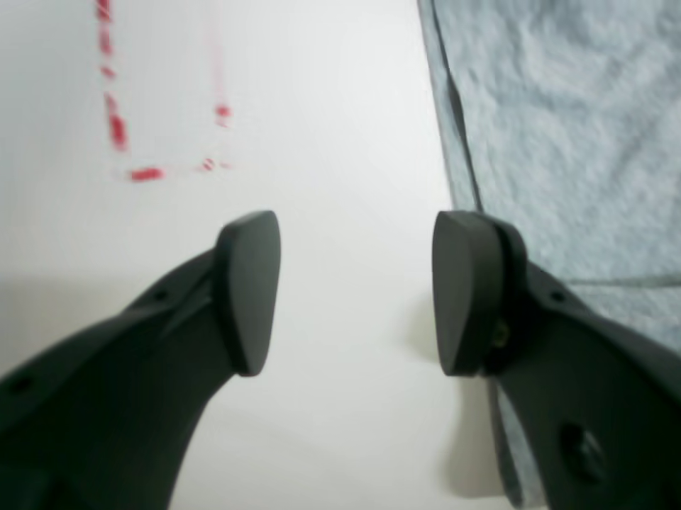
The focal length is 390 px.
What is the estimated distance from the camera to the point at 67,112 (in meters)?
0.293

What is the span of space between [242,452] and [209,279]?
192mm

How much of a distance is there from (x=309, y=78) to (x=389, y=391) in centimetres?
21.6

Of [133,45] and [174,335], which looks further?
[133,45]

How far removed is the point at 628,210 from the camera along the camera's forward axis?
218 millimetres

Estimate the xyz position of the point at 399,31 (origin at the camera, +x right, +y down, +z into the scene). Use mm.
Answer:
(42, -155, 266)

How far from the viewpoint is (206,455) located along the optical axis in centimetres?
24.3

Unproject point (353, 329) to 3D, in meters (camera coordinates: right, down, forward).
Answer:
(0.009, 0.046, 0.240)

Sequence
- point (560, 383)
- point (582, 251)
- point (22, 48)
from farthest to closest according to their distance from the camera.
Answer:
point (22, 48) → point (582, 251) → point (560, 383)

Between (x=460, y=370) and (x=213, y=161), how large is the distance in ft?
0.777

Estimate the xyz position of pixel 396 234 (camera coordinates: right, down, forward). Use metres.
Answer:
(0.036, -0.013, 0.244)

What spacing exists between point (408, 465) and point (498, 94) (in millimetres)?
237

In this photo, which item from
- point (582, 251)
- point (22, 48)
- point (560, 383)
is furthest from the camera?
point (22, 48)

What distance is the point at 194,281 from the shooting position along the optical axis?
8.7 cm

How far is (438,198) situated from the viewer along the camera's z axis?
0.794ft

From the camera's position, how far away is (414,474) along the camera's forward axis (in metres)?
0.218

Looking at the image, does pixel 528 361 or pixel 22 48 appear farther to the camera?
pixel 22 48

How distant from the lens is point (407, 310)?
9.27 inches

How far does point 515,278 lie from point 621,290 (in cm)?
18.8

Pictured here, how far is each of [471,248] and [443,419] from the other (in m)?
0.175

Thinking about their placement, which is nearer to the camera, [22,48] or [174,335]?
[174,335]

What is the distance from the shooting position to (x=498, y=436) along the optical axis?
0.698 ft

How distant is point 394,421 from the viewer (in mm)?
226
